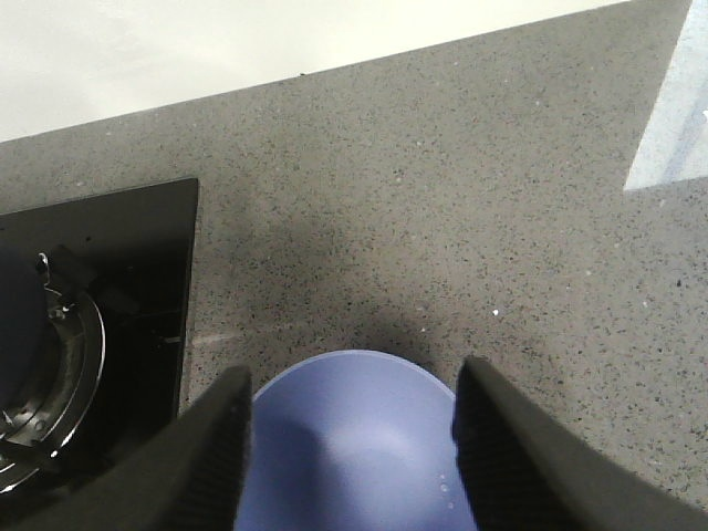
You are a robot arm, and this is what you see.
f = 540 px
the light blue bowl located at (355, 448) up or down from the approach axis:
down
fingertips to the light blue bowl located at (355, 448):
10 inches
